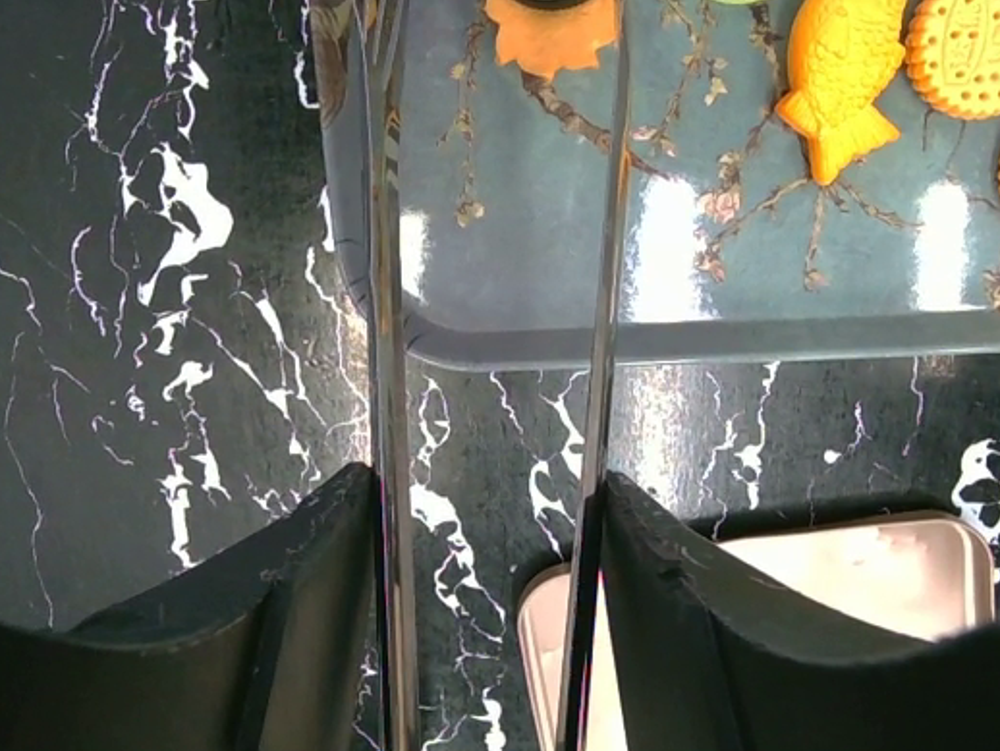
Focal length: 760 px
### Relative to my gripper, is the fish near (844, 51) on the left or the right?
right

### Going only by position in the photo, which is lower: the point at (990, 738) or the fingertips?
the point at (990, 738)

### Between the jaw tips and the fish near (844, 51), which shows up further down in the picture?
the jaw tips

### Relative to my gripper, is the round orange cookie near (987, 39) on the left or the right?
right

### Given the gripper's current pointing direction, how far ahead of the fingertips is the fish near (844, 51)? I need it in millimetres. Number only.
144

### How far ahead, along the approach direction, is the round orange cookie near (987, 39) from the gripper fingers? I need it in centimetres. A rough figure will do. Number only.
15

